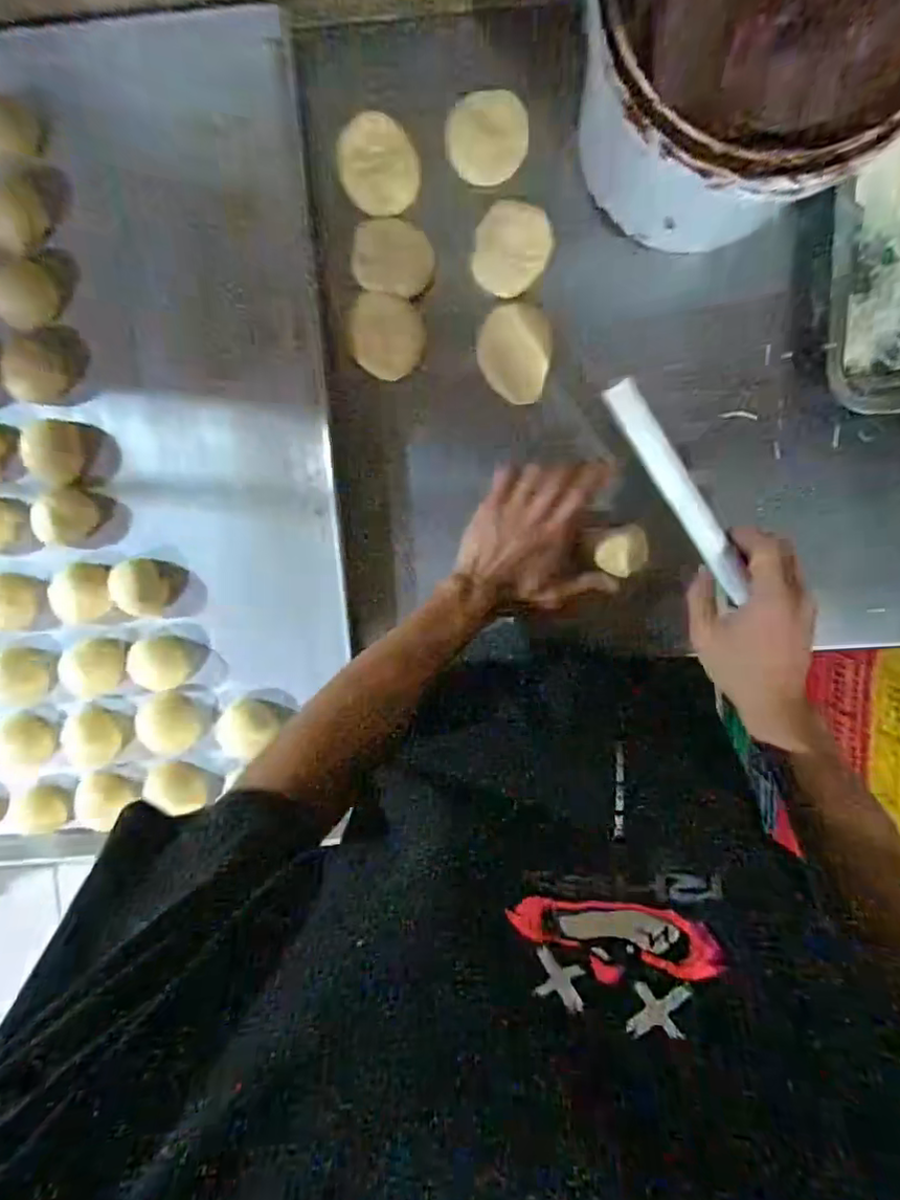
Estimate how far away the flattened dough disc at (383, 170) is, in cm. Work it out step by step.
Edges: (378, 110), (378, 218)
True span: about 9.0 cm
Span in the image = 218 - 110 = 108 px
Focal length: about 610 px
Distance = focal length * true span / span in the image = 610 * 9.0 / 108 = 50.8 cm
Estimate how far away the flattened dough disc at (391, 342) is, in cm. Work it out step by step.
Edges: (385, 293), (385, 382)
True span: about 7.7 cm
Span in the image = 382 - 293 = 89 px
Distance = focal length * true span / span in the image = 610 * 7.7 / 89 = 52.8 cm
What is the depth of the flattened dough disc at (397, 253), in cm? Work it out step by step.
Edges: (350, 258), (435, 258)
True span: about 7.3 cm
Span in the image = 435 - 350 = 85 px
Distance = focal length * true span / span in the image = 610 * 7.3 / 85 = 52.4 cm
